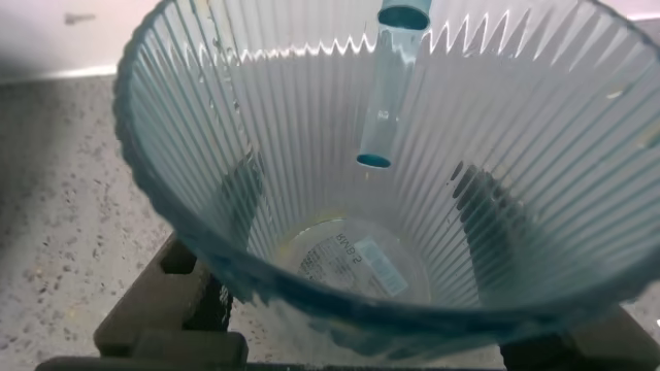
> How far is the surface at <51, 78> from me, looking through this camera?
roughly 22.6 cm
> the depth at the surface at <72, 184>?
roughly 19.1 cm
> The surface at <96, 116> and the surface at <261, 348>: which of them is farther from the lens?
the surface at <96, 116>
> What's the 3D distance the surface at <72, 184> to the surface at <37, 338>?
roughly 8.2 cm
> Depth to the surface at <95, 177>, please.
roughly 19.4 cm
